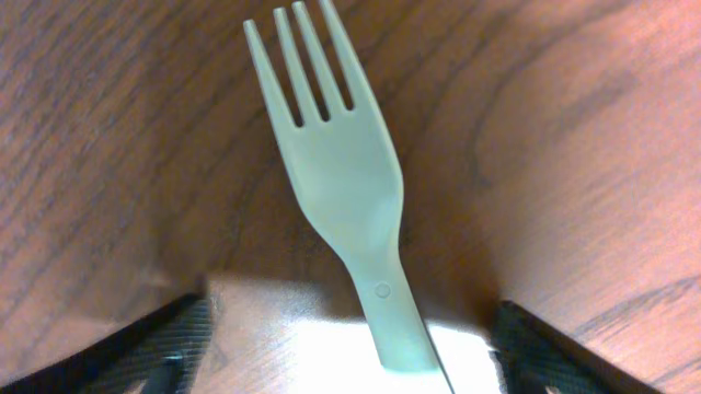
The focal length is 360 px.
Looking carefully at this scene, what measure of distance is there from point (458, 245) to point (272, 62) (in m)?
0.07

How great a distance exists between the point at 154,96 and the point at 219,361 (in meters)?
0.07

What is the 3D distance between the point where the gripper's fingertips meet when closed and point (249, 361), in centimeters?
3.2

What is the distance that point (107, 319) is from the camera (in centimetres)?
10.1

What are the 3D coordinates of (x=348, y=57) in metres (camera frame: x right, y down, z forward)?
(0.000, -0.033, 0.084)

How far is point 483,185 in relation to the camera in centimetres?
9.0

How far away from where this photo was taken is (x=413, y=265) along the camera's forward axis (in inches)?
3.74

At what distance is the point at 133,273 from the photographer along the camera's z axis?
97 millimetres

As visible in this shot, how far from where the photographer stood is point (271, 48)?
84 millimetres

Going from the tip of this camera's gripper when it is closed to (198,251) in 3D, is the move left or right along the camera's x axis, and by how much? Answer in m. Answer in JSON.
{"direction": "left", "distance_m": 0.040}

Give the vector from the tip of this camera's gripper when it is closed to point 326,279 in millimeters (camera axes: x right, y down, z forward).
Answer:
(-5, -12, 2)

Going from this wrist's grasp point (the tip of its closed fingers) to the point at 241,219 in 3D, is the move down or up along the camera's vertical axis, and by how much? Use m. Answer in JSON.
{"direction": "up", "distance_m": 0.029}

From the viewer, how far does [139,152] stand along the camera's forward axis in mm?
90

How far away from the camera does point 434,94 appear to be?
86 mm

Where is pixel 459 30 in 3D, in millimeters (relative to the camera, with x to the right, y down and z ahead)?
(26, -39, 83)

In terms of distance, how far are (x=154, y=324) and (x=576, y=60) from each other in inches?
4.46

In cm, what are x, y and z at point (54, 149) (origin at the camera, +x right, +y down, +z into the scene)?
(-7.5, -1.2, 9.1)

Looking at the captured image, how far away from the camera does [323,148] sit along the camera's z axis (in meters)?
0.09

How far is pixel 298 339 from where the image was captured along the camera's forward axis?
101 mm

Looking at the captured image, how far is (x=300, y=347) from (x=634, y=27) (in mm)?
117

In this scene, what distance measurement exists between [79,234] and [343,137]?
3.01 inches
